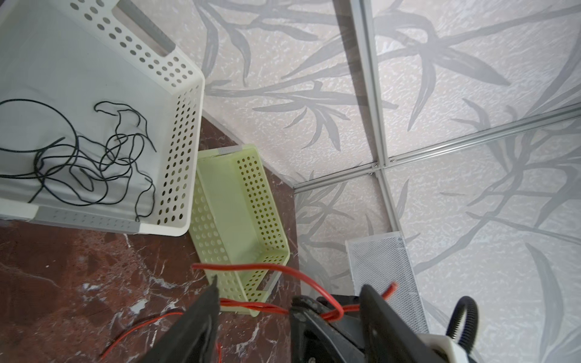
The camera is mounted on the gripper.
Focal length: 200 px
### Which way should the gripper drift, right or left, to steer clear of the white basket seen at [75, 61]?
Right

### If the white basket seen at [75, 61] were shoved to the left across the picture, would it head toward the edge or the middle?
The edge

